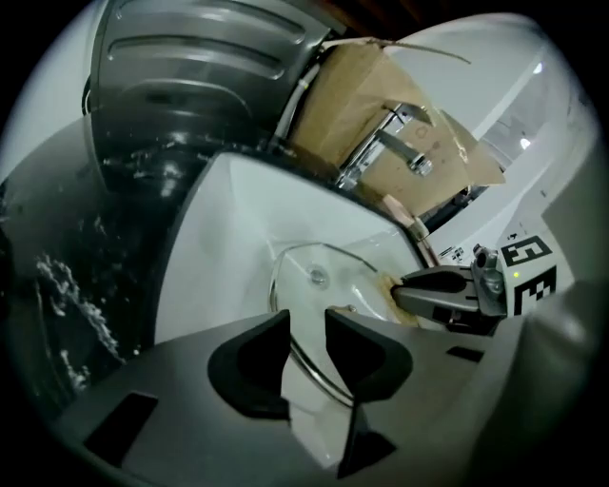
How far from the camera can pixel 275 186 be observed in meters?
0.21

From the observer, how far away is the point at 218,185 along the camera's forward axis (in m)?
0.15

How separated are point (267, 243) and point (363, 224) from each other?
0.22 m

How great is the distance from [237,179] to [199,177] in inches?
3.99

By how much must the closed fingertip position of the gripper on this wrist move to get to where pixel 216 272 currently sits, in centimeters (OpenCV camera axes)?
(-9.9, -2.2, 2.2)

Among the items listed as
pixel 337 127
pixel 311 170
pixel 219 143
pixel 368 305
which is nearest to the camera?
pixel 219 143

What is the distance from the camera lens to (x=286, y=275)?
255mm

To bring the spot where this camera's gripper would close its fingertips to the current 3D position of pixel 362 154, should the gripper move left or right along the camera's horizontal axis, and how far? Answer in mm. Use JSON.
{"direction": "right", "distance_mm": 99}

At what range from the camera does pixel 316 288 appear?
0.28 metres

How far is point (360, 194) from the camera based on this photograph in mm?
275

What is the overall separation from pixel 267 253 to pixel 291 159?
0.16m

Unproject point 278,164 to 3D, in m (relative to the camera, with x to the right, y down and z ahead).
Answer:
(-0.036, -0.105, 0.178)

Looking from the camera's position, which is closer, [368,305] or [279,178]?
[279,178]

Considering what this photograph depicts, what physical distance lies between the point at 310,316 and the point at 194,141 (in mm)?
286

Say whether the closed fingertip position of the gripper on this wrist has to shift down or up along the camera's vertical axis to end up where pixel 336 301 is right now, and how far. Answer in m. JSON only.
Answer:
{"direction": "down", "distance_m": 0.072}

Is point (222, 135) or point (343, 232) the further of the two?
point (343, 232)

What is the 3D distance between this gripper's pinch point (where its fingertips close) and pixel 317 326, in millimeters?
134

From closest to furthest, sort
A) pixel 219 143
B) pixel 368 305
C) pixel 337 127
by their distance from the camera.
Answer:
pixel 219 143 < pixel 337 127 < pixel 368 305

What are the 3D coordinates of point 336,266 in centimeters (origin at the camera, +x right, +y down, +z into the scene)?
(7.6, 6.1, 34.2)

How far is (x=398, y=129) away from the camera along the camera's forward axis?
185 millimetres

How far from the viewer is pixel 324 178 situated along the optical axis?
0.21 m

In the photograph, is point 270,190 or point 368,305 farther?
point 368,305

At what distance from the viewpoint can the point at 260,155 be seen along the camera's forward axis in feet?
0.54

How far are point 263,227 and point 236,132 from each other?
0.529 ft

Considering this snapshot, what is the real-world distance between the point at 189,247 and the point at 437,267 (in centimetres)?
29.4

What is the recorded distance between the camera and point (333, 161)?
29.8 cm

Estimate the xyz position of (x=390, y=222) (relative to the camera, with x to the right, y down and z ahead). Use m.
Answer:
(0.219, -0.051, 0.334)
